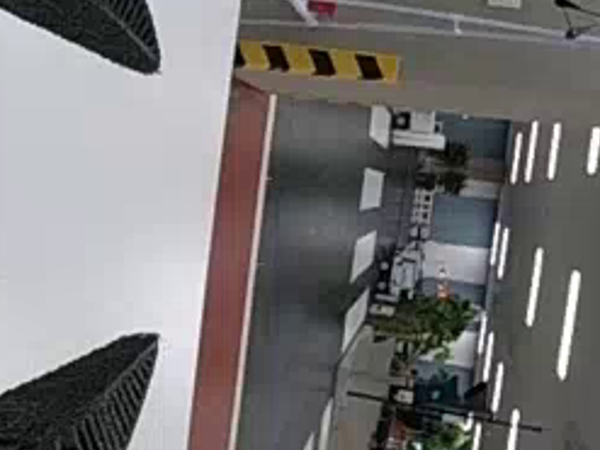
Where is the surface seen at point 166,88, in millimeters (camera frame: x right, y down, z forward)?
(-110, -115, 455)

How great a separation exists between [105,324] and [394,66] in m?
1.764

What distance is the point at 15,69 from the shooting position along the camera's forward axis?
313 mm

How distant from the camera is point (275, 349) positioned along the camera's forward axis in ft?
12.905

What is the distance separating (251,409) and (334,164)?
2.301m

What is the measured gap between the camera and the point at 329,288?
5416 mm

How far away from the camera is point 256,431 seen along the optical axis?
3.734 metres

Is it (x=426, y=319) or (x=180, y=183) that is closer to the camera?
(x=180, y=183)

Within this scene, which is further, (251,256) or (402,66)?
(251,256)

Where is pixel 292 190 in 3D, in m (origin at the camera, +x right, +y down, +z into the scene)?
(-0.038, -0.245, 3.766)

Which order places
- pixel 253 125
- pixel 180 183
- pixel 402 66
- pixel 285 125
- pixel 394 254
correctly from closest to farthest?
1. pixel 180 183
2. pixel 402 66
3. pixel 253 125
4. pixel 285 125
5. pixel 394 254

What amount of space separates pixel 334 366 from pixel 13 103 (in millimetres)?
6238

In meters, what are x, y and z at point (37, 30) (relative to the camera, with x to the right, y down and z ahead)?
(-0.152, -0.114, 0.322)

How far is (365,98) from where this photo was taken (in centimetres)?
255.6

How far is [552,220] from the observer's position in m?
7.411

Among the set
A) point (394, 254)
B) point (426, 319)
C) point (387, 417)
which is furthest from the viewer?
point (387, 417)

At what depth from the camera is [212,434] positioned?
3.037 m

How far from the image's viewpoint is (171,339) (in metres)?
0.524

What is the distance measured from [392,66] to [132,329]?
5.697 feet

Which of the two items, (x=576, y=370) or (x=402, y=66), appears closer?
(x=402, y=66)

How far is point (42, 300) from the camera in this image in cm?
36.1

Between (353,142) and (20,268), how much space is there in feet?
17.636

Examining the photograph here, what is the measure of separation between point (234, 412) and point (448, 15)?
8.605ft
